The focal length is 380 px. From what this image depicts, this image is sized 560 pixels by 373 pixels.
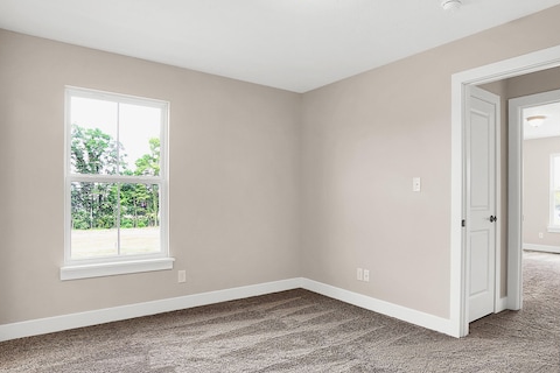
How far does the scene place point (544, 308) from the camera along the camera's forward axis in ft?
12.3

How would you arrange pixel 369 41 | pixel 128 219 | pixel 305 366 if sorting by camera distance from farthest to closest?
1. pixel 128 219
2. pixel 369 41
3. pixel 305 366

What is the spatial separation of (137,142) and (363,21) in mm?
2407

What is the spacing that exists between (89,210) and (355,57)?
2.85 meters

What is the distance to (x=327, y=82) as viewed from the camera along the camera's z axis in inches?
175

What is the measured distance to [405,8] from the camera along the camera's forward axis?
2.66 m

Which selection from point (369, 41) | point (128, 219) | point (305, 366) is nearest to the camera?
point (305, 366)

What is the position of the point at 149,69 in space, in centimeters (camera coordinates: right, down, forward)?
(-126, -114, 391)

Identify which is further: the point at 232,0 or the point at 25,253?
the point at 25,253

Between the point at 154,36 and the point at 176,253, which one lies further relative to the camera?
the point at 176,253

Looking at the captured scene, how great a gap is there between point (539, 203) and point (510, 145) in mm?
5701

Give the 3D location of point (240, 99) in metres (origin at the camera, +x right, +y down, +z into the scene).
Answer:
(-0.43, -0.99, 4.47)

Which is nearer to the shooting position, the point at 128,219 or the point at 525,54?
the point at 525,54

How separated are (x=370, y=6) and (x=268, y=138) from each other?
2.27 metres

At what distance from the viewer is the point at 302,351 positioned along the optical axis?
2846 millimetres

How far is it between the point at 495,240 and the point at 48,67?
14.4 ft

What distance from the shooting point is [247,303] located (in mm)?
4154

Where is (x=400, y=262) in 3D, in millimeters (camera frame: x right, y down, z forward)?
(1172, 740, 3574)

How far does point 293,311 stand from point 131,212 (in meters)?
1.87

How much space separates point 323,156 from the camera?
4.58 metres

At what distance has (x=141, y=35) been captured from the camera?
10.8 ft

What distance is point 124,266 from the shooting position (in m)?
3.68

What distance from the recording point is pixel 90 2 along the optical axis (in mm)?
2794
